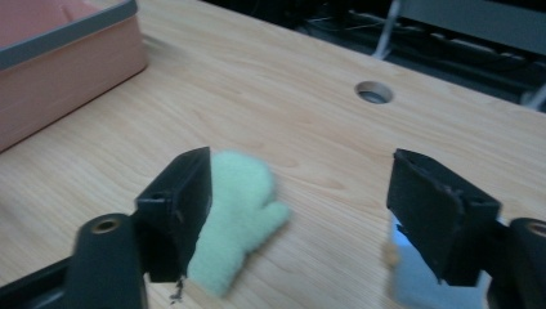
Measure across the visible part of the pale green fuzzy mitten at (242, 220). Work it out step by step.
Real size ~ 10.8 cm
Edges: (227, 290), (257, 158)
Size in the image = sqrt((257 - 227)**2 + (290 - 158)**2) = 135 px
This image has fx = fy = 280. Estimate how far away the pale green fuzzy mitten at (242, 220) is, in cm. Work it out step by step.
Depth = focal length * real size / size in the image = 280 * 10.8 / 135 = 22.4 cm
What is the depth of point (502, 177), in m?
0.281
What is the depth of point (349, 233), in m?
0.233
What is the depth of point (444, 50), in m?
1.672
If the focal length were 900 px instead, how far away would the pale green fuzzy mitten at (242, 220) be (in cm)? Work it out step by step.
Depth = focal length * real size / size in the image = 900 * 10.8 / 135 = 72.0 cm
